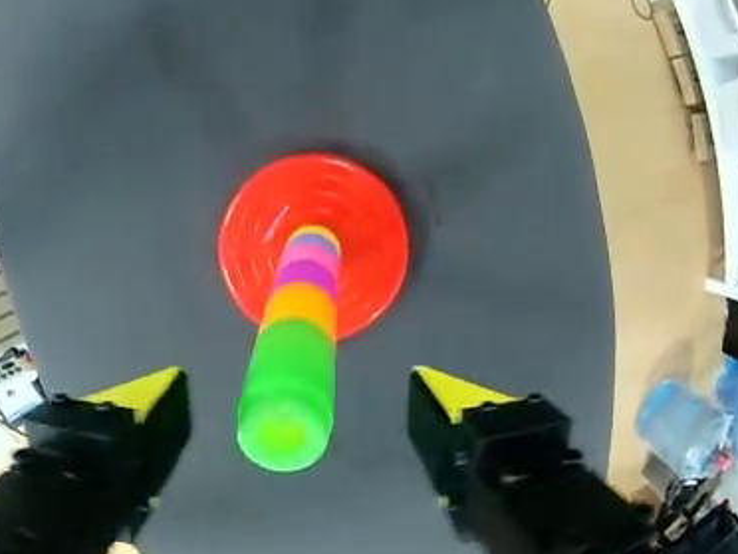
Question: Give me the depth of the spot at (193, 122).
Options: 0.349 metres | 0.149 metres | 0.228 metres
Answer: 0.349 metres

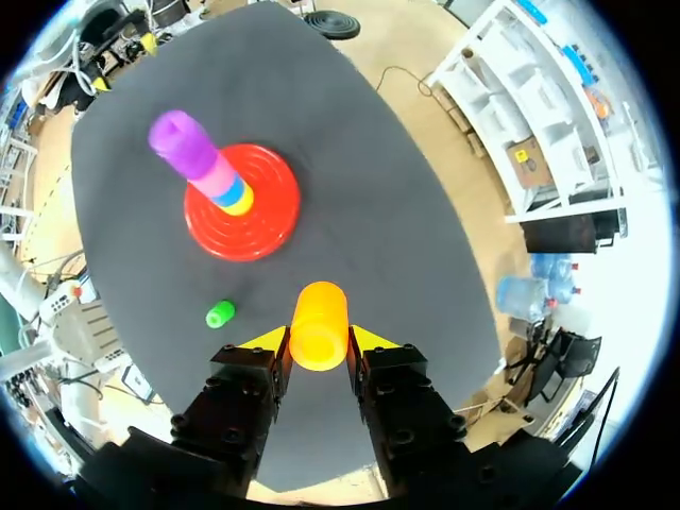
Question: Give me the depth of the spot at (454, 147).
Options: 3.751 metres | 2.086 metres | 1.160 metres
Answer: 1.160 metres

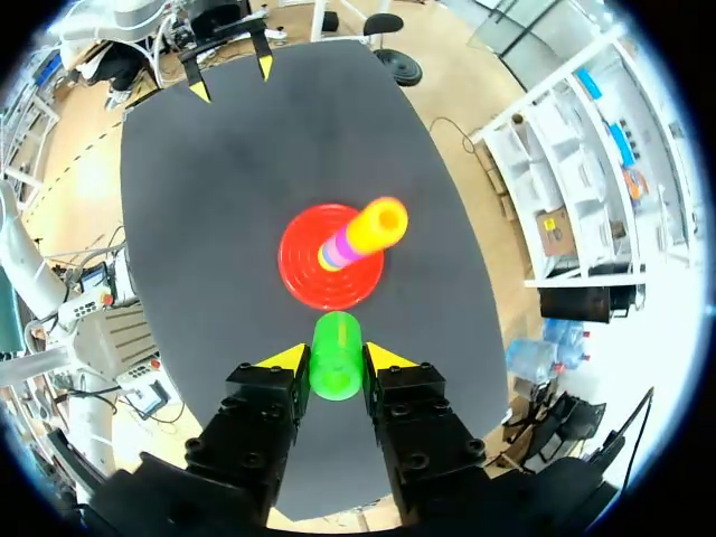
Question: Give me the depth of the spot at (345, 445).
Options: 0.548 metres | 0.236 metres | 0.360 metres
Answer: 0.360 metres

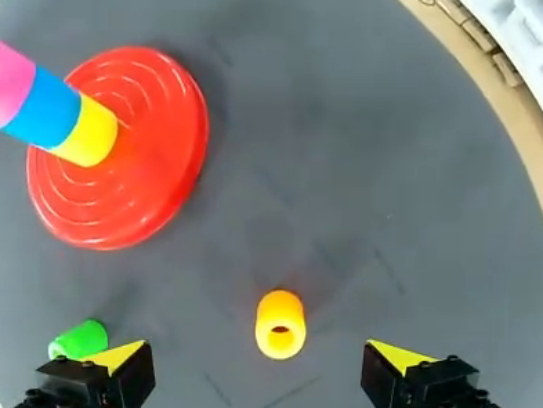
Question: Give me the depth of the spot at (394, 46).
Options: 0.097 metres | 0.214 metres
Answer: 0.214 metres

